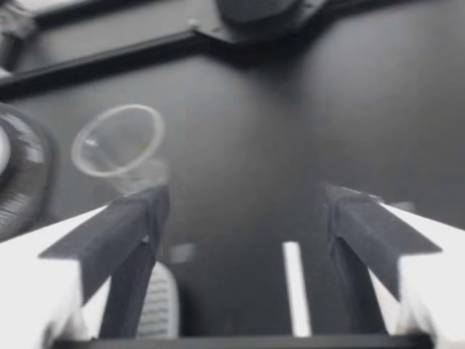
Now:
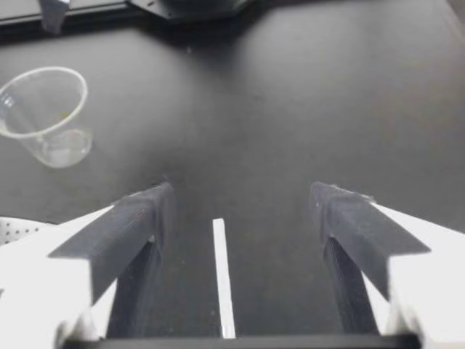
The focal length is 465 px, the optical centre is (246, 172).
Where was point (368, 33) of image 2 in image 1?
[439, 34]
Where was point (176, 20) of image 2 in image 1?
[241, 43]
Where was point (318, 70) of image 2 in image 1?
[388, 79]
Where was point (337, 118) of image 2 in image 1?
[411, 129]
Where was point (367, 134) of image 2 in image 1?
[444, 144]
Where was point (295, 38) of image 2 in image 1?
[361, 48]
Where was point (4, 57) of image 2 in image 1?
[87, 95]
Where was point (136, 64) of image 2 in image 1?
[206, 90]
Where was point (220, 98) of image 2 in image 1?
[289, 118]
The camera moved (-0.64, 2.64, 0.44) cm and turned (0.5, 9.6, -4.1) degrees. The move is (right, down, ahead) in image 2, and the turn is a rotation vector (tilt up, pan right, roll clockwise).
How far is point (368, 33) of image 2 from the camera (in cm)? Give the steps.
In image 1: (439, 34)
Lens distortion: small
Corrected for the turn = (439, 34) rotated by (-0.5, -9.6, 4.1) degrees = (361, 56)
Shift in y = 56 - 33 = 23 px
Pixels from centre = 56 - 172 = -116 px
Depth = (focal length * move down - pixels from centre * move ahead) / shift = (465 * 2.64 - (-116) * 0.44) / 23 = (1227.6 - (-51.04)) / 23 = 1278.64 / 23 = 55.6 cm
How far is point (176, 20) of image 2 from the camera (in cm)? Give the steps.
In image 1: (241, 43)
Lens distortion: small
Corrected for the turn = (241, 43) rotated by (-0.5, -9.6, 4.1) degrees = (172, 43)
Shift in y = 43 - 20 = 23 px
Pixels from centre = 43 - 172 = -129 px
Depth = (focal length * move down - pixels from centre * move ahead) / shift = (465 * 2.64 - (-129) * 0.44) / 23 = (1227.6 - (-56.76)) / 23 = 1284.36 / 23 = 55.8 cm
